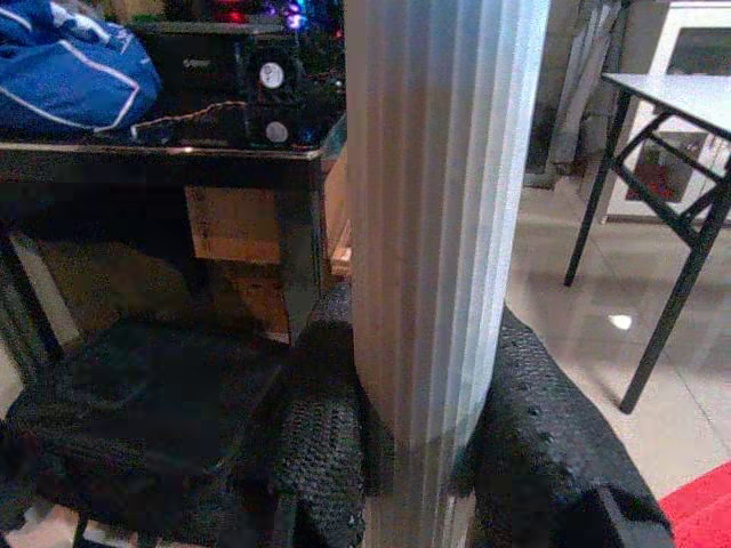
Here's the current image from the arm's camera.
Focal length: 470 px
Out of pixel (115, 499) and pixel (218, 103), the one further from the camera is pixel (218, 103).
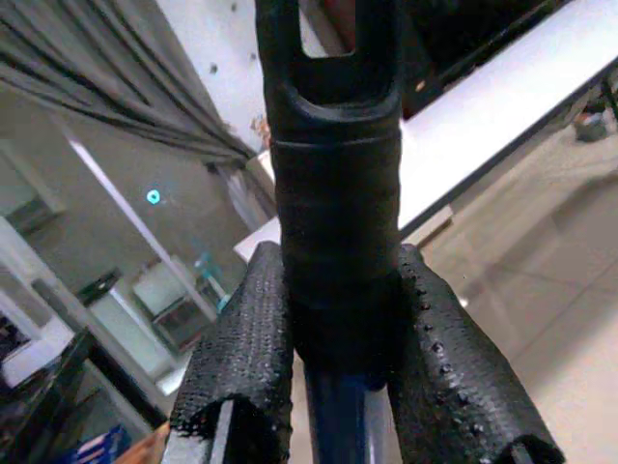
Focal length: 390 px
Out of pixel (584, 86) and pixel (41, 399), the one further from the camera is pixel (41, 399).
